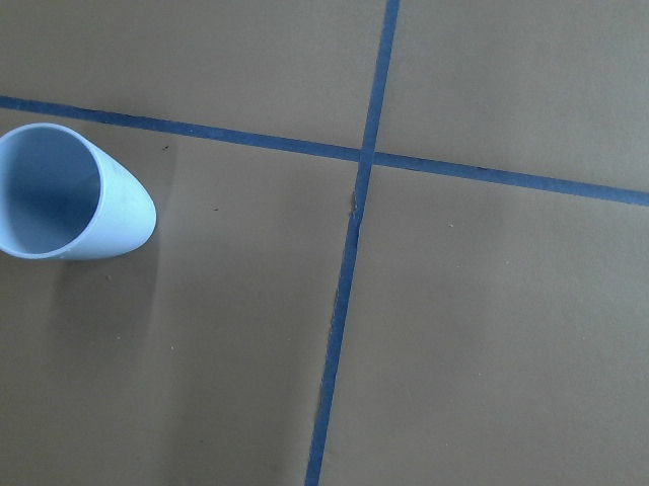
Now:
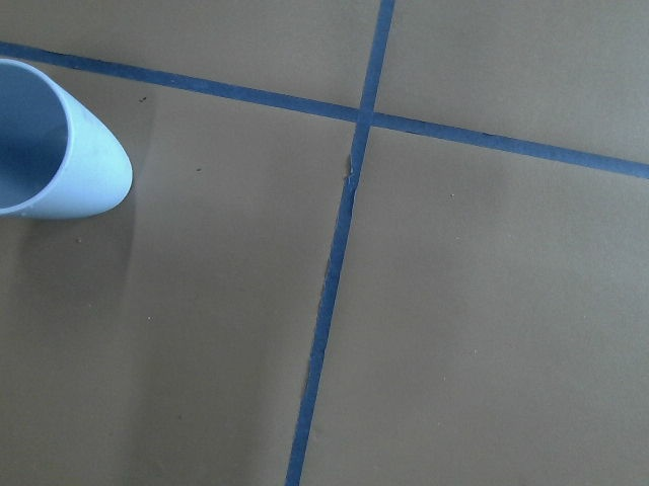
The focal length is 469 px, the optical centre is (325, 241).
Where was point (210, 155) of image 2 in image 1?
[226, 196]
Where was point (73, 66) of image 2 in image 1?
[103, 121]
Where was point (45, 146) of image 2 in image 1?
[78, 195]
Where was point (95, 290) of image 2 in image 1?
[123, 323]
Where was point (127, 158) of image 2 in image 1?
[151, 202]
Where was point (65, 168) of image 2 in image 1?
[98, 216]
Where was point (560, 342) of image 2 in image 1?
[561, 364]
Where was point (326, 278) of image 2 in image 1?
[335, 307]
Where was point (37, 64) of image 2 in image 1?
[71, 122]
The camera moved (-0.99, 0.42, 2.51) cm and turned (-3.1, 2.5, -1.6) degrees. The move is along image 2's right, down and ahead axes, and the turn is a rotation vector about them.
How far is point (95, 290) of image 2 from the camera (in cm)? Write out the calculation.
In image 1: (123, 323)
Lens distortion: small
Without the rotation = (123, 323) rotated by (3.1, -2.5, 1.6) degrees = (98, 292)
Shift in x = 98 - 95 = 3 px, too small to triangulate
Depth ≈ 33.5 cm
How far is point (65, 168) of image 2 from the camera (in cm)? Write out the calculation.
In image 1: (98, 216)
Lens distortion: small
Without the rotation = (98, 216) rotated by (3.1, -2.5, 1.6) degrees = (72, 183)
Shift in y = 183 - 168 = 15 px
Pixels from centre = 183 - 241 = -58 px
Depth = (focal length · move down - pixels from centre · move ahead) / shift = (469 · 0.42 - (-58) · 2.51) / 15 = (196.98 - (-145.58)) / 15 = 342.56 / 15 = 22.8 cm
